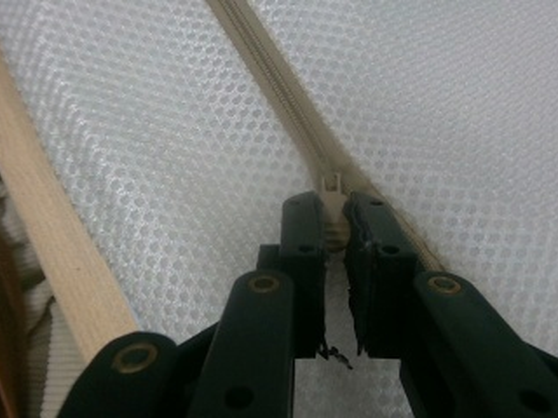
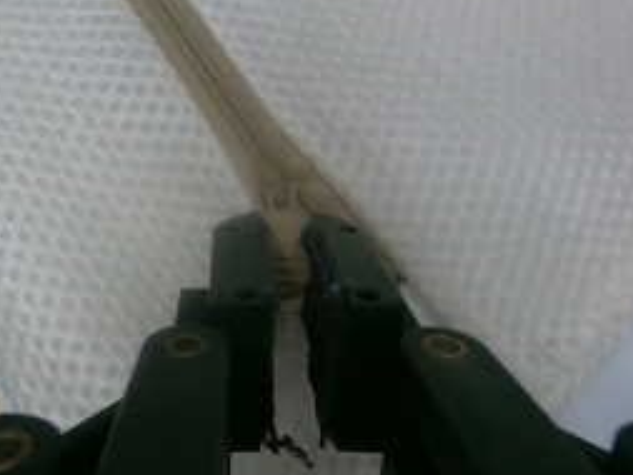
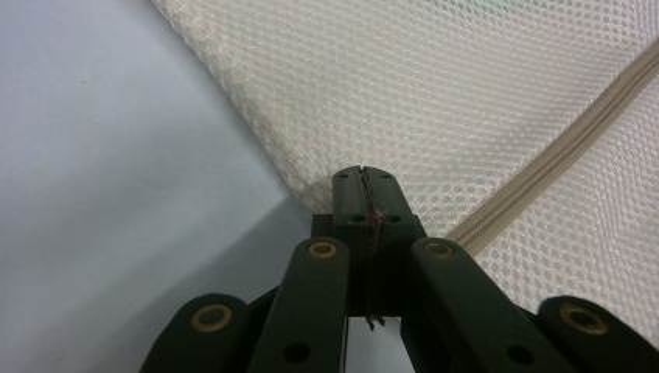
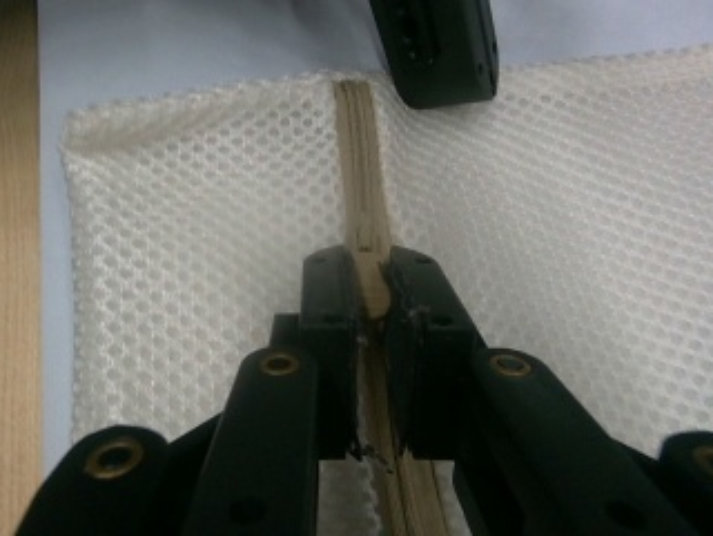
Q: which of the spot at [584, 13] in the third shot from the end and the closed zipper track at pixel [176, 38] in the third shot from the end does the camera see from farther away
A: The spot at [584, 13] in the third shot from the end.
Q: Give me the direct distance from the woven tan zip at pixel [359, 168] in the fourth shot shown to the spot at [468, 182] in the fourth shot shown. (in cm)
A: 3.2 cm.
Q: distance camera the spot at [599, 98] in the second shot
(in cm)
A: 14.5 cm.
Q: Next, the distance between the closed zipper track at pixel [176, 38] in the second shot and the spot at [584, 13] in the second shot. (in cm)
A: 11.3 cm.
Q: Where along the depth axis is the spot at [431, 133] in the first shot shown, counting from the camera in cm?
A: 13.6 cm.
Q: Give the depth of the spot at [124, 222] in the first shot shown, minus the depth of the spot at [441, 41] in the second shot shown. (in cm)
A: -4.6 cm.
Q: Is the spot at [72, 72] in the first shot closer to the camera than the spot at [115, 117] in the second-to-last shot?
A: No.
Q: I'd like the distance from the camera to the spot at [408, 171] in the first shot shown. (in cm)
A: 12.6 cm.
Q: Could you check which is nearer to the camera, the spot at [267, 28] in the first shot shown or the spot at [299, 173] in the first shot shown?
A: The spot at [299, 173] in the first shot shown.
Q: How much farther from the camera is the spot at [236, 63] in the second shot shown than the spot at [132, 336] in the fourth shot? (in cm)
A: 2.4 cm.
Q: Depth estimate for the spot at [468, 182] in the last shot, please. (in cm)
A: 13.7 cm.
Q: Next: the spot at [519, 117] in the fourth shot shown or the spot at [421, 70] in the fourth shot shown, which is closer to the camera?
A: The spot at [421, 70] in the fourth shot shown.
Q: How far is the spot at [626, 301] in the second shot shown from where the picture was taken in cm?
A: 11.5 cm.
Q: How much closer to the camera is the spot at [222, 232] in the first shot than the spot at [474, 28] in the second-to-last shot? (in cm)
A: 4.1 cm.
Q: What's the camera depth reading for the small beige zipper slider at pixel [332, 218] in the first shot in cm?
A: 10.6 cm.
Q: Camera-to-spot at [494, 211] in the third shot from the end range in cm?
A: 12.1 cm.
